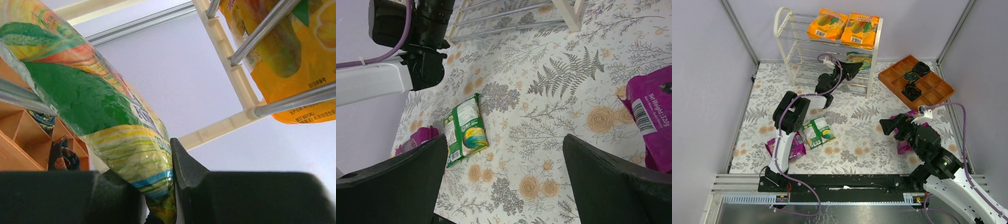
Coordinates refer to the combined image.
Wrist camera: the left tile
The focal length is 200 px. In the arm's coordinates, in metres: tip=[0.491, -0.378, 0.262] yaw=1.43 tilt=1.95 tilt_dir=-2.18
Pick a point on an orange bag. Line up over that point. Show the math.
Orange bag: pixel (301, 51)
Going straight down, the gripper lands at: (160, 139)
Gap right in the image: about -0.013 m, ignoring height (the point only appears right of the landing spot because of the viewpoint)
Gap up in the image: about -0.026 m, ignoring height (the point only appears above the landing spot because of the viewpoint)
Image right, in the arm's axes = (cos(yaw), sin(yaw)) = (cos(1.43), sin(1.43)) = (0.140, 0.990)
Image up, in the arm's axes = (-sin(yaw), cos(yaw)) = (-0.990, 0.140)
Move = gap right * image right + gap up * image up = -0.013 * (0.140, 0.990) + (-0.026) * (-0.990, 0.140) = (0.024, -0.017) m
New position = tip + move = (0.491, -0.378) + (0.024, -0.017) = (0.515, -0.395) m
Length of the move = sqrt(0.024^2 + (-0.017)^2) = 0.029 m
Already lined up (within 0.02 m)? 0.029 >= 0.02, so no
